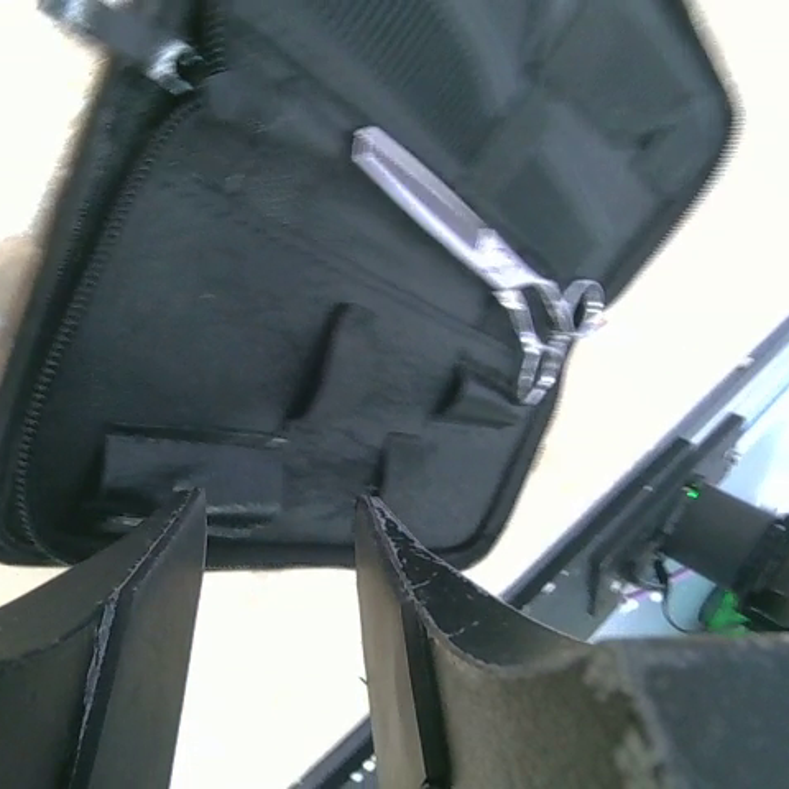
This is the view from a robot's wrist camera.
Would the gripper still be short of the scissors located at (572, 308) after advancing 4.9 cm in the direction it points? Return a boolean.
True
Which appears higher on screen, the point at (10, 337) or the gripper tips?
The point at (10, 337).
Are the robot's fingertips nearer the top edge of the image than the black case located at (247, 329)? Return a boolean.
False.
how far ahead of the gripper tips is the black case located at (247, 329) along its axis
4.0 cm.
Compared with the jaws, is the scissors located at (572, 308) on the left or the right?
Right.
